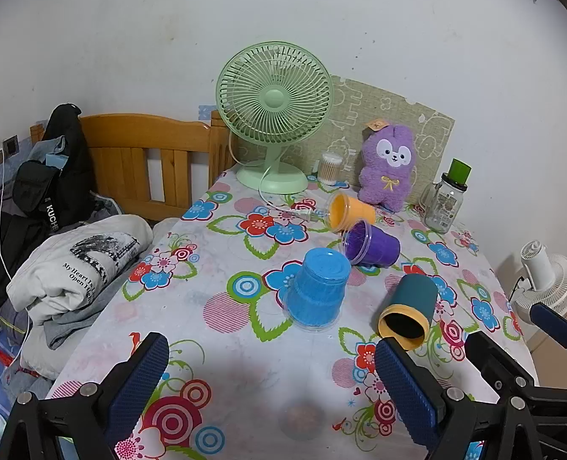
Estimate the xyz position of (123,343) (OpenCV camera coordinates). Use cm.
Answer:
(-17.7, 12.0, 22.6)

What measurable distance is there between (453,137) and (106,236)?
0.922 meters

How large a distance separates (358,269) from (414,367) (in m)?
0.328

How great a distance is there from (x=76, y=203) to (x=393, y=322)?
3.019 feet

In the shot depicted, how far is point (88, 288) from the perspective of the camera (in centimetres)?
35.9

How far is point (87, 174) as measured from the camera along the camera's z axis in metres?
0.702

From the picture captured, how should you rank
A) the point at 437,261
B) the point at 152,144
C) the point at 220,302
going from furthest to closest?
the point at 152,144
the point at 437,261
the point at 220,302

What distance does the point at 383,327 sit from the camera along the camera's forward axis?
29.9cm

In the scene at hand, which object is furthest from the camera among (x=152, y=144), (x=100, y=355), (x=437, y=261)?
(x=152, y=144)

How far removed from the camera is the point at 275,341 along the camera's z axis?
27.2cm

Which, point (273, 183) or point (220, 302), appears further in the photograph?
point (273, 183)

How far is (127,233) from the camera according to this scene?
21.76 inches

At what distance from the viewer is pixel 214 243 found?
1.304 ft

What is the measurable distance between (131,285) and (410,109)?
0.716m

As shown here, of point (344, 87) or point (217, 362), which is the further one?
point (344, 87)

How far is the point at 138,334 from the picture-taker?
9.48 inches

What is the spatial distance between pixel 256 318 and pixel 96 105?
896 millimetres

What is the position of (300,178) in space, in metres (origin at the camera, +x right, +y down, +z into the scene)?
(0.040, -0.126, 0.622)

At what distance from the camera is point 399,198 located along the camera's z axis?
1.958 ft

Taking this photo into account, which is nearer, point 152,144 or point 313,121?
point 313,121

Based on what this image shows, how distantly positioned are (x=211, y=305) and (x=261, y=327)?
6.7 cm

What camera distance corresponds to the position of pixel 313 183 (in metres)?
0.666

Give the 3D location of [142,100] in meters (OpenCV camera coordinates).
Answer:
(-0.420, -0.414, 0.645)
